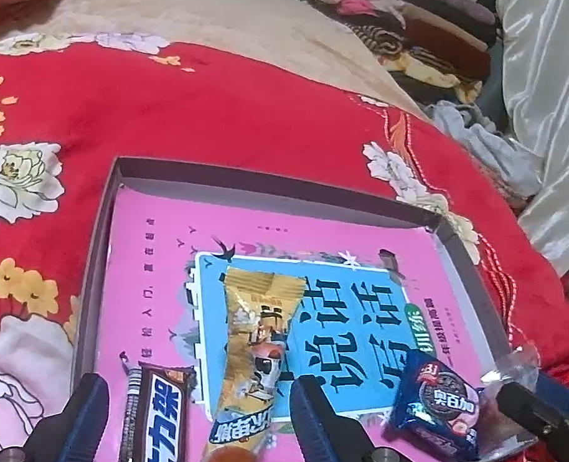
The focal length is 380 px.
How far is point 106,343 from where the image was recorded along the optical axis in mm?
179

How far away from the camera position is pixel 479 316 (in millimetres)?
299

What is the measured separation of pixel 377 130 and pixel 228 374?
45.5 cm

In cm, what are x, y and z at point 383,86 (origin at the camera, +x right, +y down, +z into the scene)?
(22.6, -31.6, 78.3)

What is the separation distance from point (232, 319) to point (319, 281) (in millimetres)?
114

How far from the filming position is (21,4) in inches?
20.78

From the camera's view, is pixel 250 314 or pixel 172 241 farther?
pixel 172 241

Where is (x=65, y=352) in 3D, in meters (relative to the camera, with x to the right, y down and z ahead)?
(-0.108, 0.059, 0.161)

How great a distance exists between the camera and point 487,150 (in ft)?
4.37

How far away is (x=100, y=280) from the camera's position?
7.77 inches

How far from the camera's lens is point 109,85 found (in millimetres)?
368

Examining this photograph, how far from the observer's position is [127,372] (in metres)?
0.17

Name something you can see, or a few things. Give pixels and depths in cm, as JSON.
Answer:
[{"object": "tray", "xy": [104, 225], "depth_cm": 21.6}]

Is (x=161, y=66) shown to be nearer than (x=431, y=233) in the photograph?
No

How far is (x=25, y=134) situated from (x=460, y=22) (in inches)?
74.44

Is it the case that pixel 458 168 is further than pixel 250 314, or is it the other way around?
pixel 458 168

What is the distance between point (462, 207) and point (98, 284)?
0.43 meters

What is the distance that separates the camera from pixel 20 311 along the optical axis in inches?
6.04
